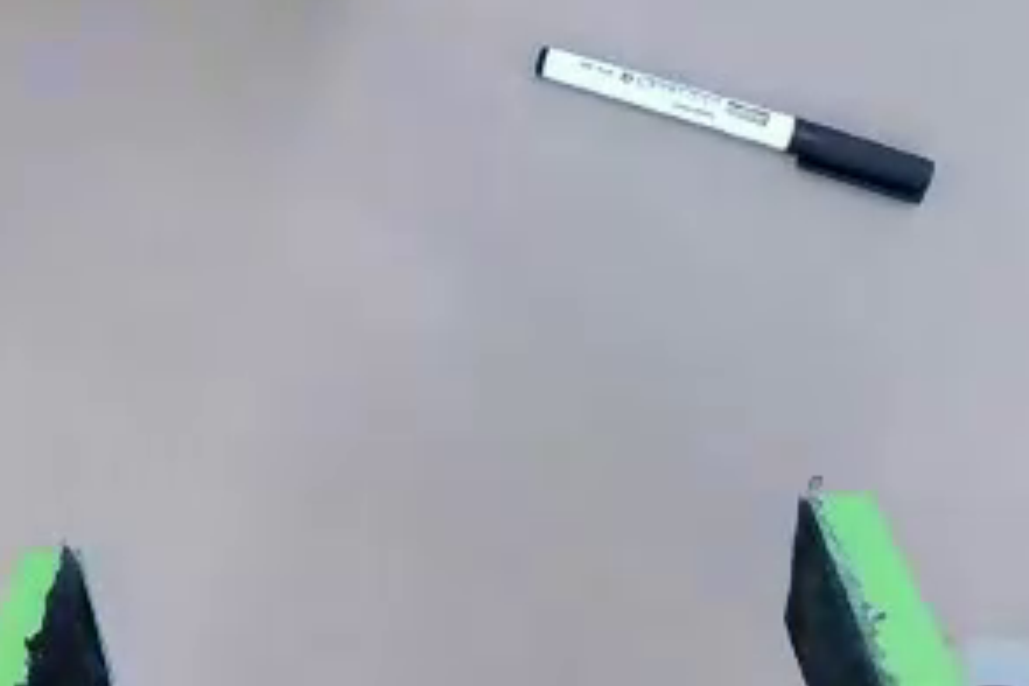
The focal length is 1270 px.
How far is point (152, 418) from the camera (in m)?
0.44
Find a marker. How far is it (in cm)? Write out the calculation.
Position in the image: (824, 152)
Endpoints: (541, 55), (930, 185)
Size in the image = √((930 - 541)² + (185 - 55)²) = 410 px
Actual size ≈ 13.8 cm
Depth = focal length × actual size / size in the image = 1270 × 13.8 / 410 = 42.7 cm
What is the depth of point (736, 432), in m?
0.40
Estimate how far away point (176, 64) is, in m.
0.45
